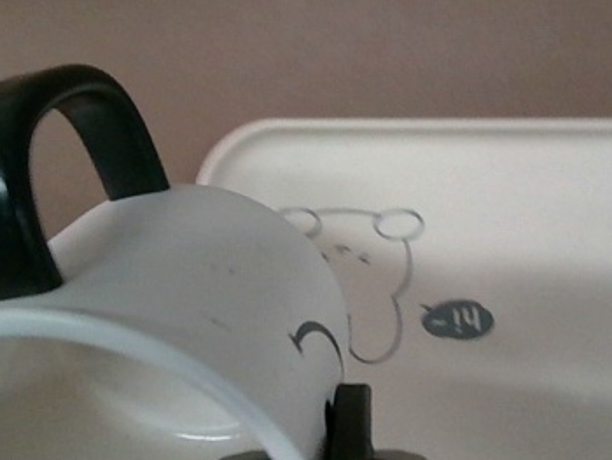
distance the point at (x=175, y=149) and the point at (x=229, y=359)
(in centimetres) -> 18 cm.
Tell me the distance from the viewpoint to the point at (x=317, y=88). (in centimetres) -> 27 cm.
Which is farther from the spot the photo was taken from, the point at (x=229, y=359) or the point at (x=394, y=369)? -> The point at (x=394, y=369).
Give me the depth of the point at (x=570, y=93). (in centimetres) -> 25 cm.
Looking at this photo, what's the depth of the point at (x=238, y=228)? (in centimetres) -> 16 cm.
